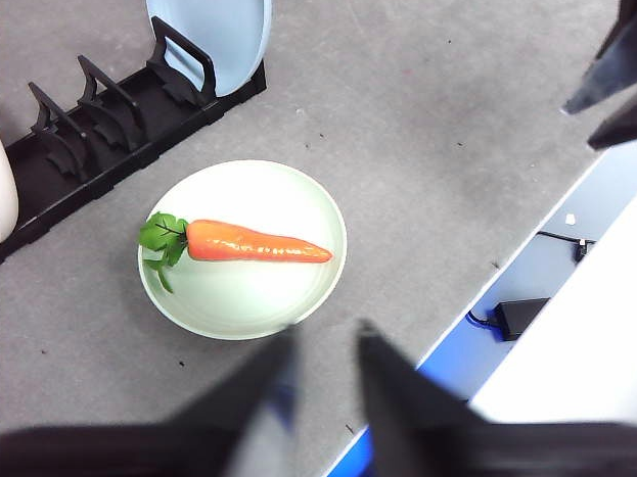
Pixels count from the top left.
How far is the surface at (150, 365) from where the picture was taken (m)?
0.42 m.
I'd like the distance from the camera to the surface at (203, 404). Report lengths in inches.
3 in.
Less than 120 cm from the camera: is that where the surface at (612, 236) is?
Yes.
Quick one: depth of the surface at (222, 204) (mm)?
495 mm.
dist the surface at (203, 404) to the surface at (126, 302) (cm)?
40 cm.
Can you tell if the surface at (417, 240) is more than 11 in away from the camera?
Yes.
